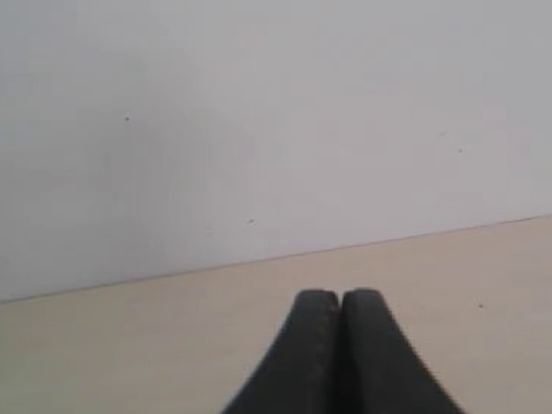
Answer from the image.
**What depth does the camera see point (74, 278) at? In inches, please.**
29.8 in

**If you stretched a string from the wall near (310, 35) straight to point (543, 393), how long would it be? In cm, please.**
34.6 cm

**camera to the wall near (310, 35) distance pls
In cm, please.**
63.7 cm

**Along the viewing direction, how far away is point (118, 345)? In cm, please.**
63.8 cm

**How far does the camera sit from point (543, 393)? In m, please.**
0.469 m

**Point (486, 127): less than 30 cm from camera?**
no

